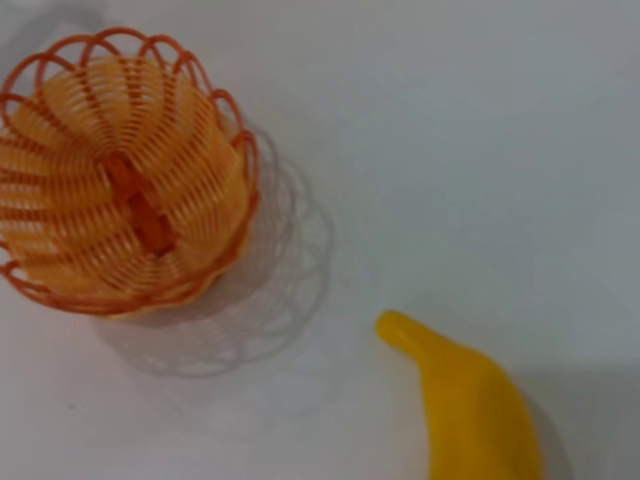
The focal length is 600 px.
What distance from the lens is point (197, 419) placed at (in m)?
0.243

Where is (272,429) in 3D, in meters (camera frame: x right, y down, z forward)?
(-0.021, 0.073, 0.234)

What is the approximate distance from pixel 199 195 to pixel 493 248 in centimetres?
14.2

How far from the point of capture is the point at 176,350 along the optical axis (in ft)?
0.862

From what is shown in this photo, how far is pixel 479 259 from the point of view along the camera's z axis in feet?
0.847

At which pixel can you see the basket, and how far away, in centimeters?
[120, 175], 31.8 centimeters

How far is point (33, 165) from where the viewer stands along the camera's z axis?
1.028 feet

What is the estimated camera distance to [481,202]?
0.274m

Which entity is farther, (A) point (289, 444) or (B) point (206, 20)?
(B) point (206, 20)

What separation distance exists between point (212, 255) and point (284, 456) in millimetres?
94

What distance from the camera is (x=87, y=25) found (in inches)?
16.23

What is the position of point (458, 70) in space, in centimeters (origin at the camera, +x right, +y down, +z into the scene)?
(7.0, -9.1, 32.4)

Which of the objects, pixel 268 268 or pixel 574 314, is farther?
pixel 268 268

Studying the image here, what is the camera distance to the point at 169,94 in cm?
32.4

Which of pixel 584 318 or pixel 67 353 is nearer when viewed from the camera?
pixel 584 318

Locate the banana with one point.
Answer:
(470,401)

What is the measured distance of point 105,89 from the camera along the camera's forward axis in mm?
332

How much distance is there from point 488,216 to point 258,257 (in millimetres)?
106

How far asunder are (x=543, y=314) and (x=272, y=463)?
0.390 ft
